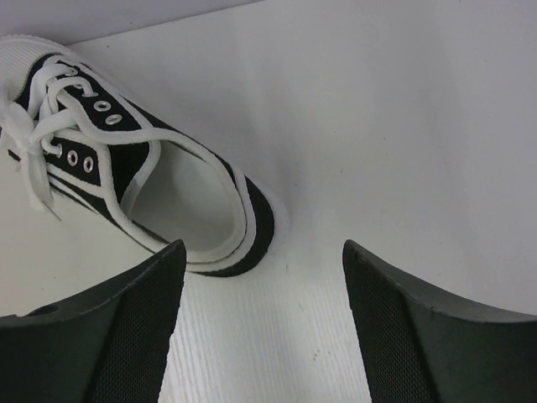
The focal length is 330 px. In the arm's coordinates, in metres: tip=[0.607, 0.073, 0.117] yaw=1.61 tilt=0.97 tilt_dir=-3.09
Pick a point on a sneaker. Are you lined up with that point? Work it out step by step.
Sneaker: pixel (127, 169)
Spot straight below the gripper: (264, 246)
Gap right in the image ≈ -0.074 m
Gap up in the image ≈ 0.042 m
Image right, in the arm's axes = (cos(yaw), sin(yaw)) = (cos(1.61), sin(1.61)) = (-0.039, 0.999)
Image up, in the arm's axes = (-sin(yaw), cos(yaw)) = (-0.999, -0.039)
Move = gap right · image right + gap up · image up = -0.074 · (-0.039, 0.999) + 0.042 · (-0.999, -0.039) = (-0.039, -0.076) m
Goal = tip + move = (0.607, 0.073) + (-0.039, -0.076) = (0.568, -0.003) m
Distance to move = √((-0.039)² + (-0.076)²) = 0.085 m
Lined up (within 0.02 m)? 0.085 ≥ 0.02, so no
